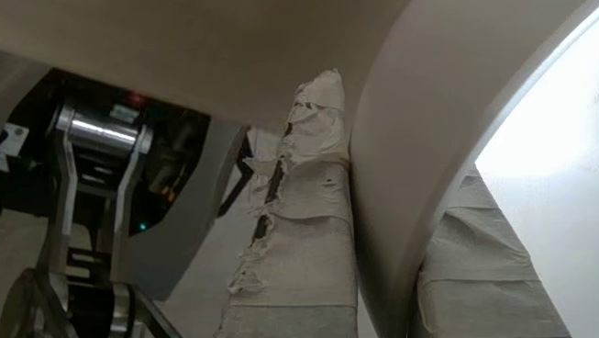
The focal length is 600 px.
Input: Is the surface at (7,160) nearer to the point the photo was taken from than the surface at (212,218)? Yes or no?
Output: yes
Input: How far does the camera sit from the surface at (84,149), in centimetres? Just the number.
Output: 102.3
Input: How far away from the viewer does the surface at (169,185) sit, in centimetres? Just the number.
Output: 115.6
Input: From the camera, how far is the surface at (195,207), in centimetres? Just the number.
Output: 116.7
